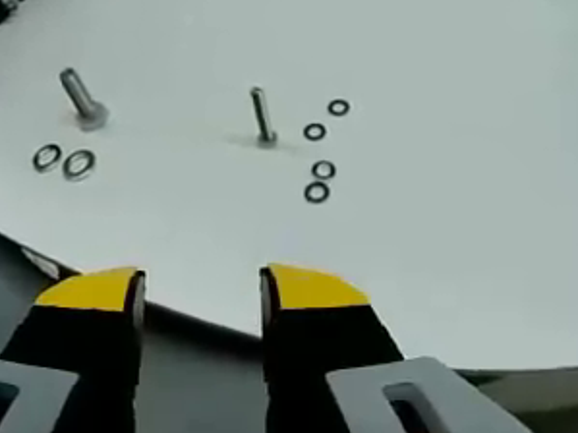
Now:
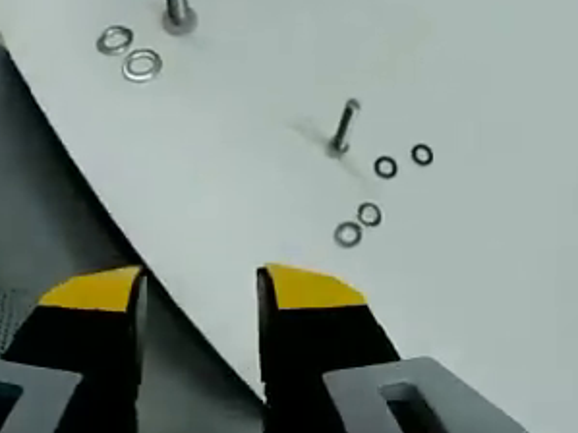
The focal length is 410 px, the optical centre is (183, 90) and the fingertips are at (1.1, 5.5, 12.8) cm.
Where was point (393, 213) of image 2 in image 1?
[342, 161]
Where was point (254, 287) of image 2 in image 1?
[258, 284]
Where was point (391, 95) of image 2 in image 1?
[290, 80]
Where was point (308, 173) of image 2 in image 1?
[254, 168]
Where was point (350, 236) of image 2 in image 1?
[318, 193]
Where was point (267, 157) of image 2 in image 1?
[215, 175]
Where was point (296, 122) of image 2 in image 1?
[225, 138]
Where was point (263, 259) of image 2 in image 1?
[263, 260]
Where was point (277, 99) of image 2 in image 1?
[200, 131]
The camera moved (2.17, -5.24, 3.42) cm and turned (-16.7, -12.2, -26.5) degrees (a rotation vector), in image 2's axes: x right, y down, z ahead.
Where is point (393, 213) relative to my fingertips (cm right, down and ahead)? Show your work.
Same point in image 1: (342, 161)
Lens distortion: too large to triangulate
Depth by eye ≈ 25.8 cm
Right of the camera ≈ 15.1 cm
Down from the camera ≈ 8.9 cm
Offset = (right, down, depth) - fingertips = (15.1, 8.9, 25.8) - (1.1, 5.5, 12.8) = (14.0, 3.4, 13.0) cm
Would the fingertips close on that exact spot? no
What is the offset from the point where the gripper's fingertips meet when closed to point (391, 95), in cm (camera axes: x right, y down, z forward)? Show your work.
Same point in image 1: (290, 80)
Lens distortion: large, but it mostly cancels out here
Without the rotation = (290, 80) rotated by (16.7, 12.2, 26.5) degrees = (414, 32)
Parallax in y = 32 - 95 = -63 px
Pixels from centre = 32 - 90 = -58 px
Depth = (focal length · move down - pixels from centre · move ahead) / parallax = (410 · (-5.24) - (-58) · 3.42) / (-63) = (-2148.4 - (-198.36)) / (-63) = -1950.04 / (-63) = 31.0 cm
Right of the camera ≈ 17.3 cm
Down from the camera ≈ 0.5 cm
Offset = (right, down, depth) - fingertips = (17.3, 0.5, 31.0) - (1.1, 5.5, 12.8) = (16.2, -5.0, 18.2) cm
Would the fingertips close on that exact spot? no
